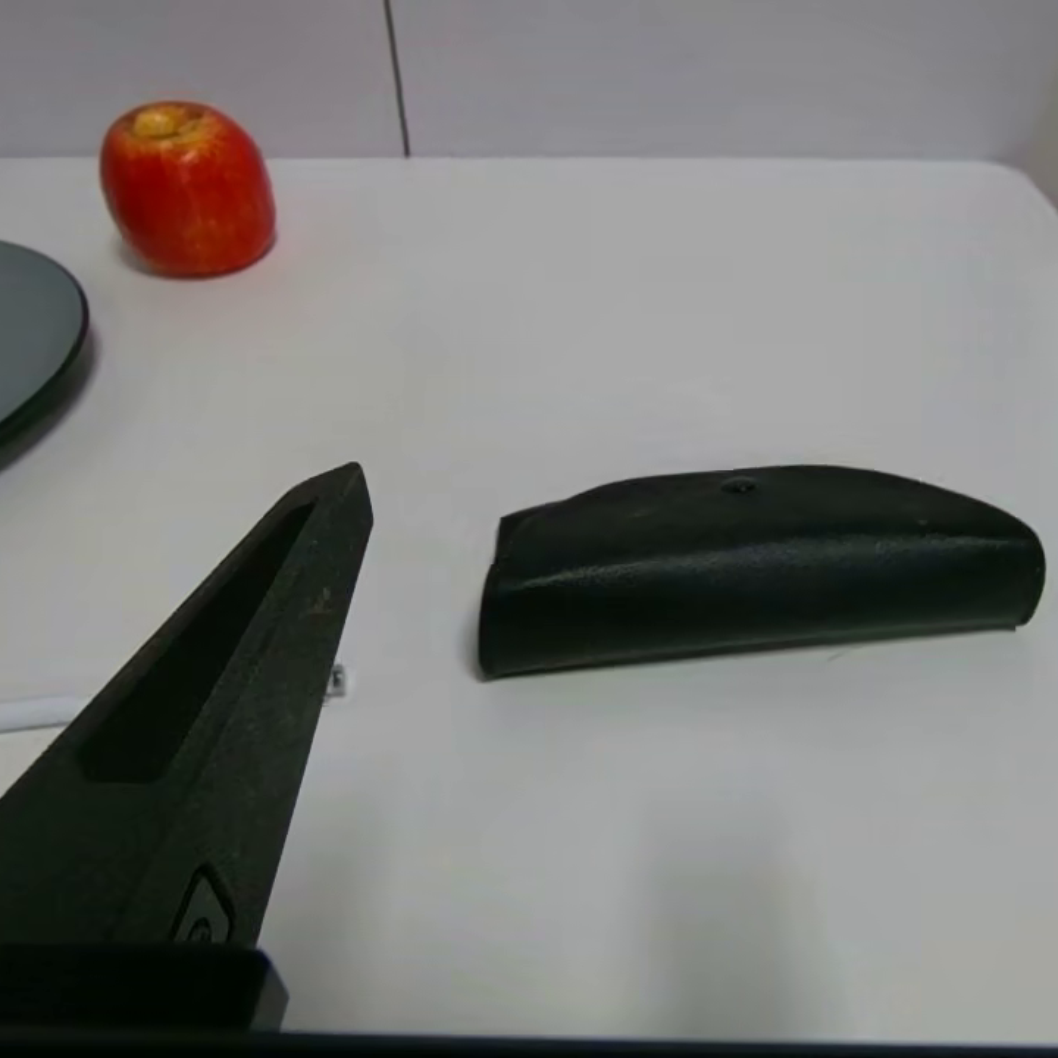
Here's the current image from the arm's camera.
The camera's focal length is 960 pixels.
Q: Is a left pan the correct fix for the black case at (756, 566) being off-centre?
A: no
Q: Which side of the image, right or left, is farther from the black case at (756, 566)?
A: left
